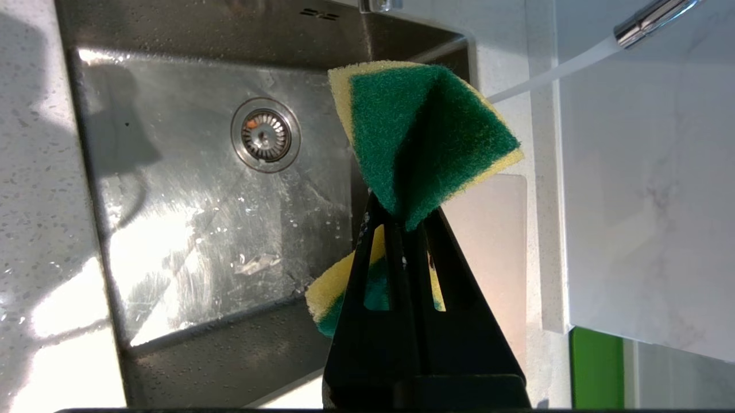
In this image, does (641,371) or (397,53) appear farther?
(641,371)

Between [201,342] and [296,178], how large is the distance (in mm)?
269

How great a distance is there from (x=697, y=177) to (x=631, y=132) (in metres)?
0.10

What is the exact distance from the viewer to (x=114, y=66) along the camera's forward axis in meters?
0.45

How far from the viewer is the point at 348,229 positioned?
0.65 meters

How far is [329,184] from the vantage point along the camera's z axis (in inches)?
24.66

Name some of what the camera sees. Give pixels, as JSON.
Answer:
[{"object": "yellow-and-green sponge", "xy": [425, 131]}]

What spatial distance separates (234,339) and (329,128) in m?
0.35

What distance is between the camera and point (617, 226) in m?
0.54

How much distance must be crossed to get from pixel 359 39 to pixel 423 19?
92 mm

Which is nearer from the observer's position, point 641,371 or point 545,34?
point 545,34

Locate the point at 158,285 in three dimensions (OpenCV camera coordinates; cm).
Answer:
(-27.0, 9.3, 47.5)

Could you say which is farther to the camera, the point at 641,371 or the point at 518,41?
the point at 641,371

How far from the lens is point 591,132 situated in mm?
551

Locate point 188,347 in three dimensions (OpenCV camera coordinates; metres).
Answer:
(-0.227, 0.168, 0.464)

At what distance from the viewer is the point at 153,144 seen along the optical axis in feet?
1.56

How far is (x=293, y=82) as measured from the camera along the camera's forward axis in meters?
0.59

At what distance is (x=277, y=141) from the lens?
577mm
